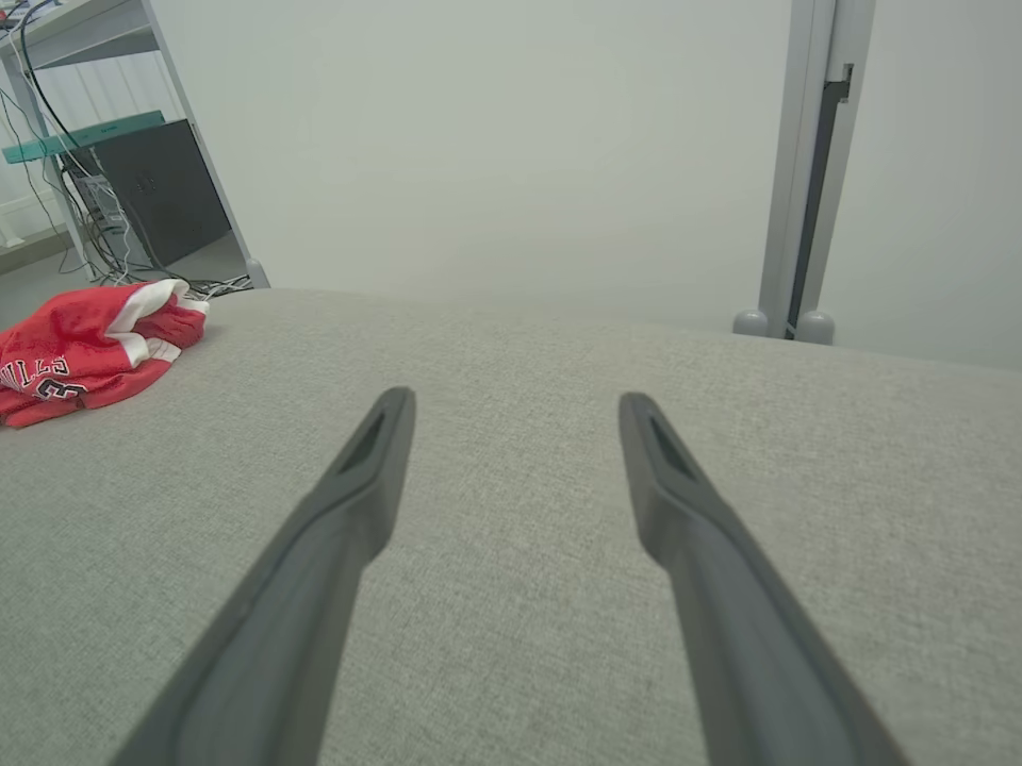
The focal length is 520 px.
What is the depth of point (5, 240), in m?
2.30
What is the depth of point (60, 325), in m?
0.38
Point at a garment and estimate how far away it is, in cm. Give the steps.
Pixel: (69, 351)
Edges: (59, 293), (88, 408)
Size in the image = sqrt((88 - 59)^2 + (408 - 293)^2) = 119 px
Actual size: about 8.9 cm
Depth = focal length * actual size / size in the image = 520 * 8.9 / 119 = 38.9 cm
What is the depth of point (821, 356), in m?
0.33
